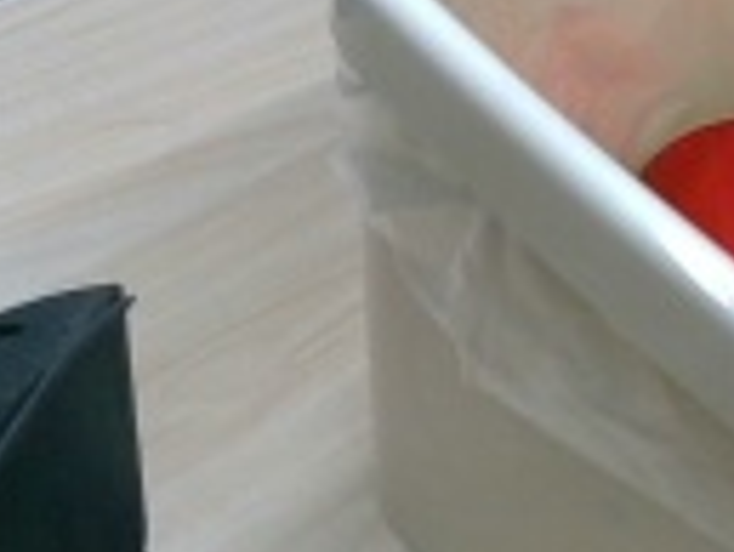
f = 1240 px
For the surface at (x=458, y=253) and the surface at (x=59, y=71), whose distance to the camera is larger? The surface at (x=59, y=71)
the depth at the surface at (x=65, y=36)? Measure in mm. 405 mm
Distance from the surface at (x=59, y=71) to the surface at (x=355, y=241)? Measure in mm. 116 mm
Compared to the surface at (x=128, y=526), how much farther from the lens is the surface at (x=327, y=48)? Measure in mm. 310 mm
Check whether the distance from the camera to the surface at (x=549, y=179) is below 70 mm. No
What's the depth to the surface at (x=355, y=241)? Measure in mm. 351 mm
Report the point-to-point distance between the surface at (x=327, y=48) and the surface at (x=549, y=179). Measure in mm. 258 mm
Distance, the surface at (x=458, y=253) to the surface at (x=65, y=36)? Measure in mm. 258 mm
